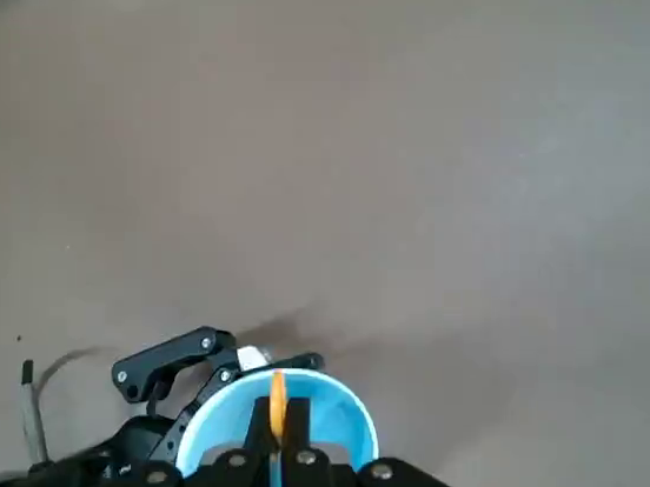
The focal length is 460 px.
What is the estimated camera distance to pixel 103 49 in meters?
0.35

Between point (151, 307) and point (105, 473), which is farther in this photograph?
point (151, 307)

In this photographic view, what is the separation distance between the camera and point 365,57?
30.1cm

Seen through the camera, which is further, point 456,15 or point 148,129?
point 148,129

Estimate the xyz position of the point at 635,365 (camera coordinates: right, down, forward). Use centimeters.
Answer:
(15.8, 6.2, 23.3)

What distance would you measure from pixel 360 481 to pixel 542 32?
28.3cm

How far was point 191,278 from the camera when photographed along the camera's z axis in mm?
294

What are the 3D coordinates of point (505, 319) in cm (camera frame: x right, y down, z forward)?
(9.9, 4.2, 25.1)

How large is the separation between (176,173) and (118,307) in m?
0.10

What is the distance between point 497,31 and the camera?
0.29 meters

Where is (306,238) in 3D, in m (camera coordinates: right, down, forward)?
(-0.012, -0.003, 0.284)

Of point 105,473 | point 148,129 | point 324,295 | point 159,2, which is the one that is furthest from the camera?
point 159,2

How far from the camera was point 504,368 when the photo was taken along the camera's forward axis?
0.24 meters

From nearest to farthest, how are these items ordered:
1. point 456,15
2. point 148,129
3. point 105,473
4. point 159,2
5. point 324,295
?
point 105,473, point 324,295, point 456,15, point 148,129, point 159,2

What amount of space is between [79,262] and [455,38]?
0.29 m

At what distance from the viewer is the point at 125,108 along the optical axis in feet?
1.09

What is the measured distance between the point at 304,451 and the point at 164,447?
0.13 metres

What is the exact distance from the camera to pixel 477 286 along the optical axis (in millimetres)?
257

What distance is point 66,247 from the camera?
31.9cm

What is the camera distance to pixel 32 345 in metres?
0.31

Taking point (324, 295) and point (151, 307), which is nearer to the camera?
point (324, 295)

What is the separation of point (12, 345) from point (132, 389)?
0.15 metres

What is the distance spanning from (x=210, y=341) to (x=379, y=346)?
9.7cm
